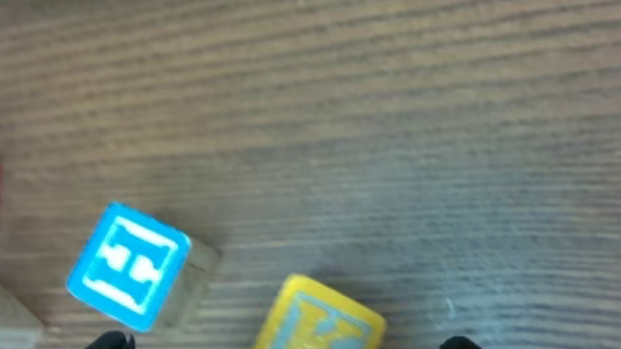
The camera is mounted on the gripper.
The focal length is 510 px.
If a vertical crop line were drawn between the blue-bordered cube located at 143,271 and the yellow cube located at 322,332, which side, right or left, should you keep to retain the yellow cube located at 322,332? right
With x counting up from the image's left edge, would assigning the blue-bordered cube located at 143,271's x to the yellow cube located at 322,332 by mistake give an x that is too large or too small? too small
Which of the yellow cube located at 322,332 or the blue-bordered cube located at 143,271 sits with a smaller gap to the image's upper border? the blue-bordered cube
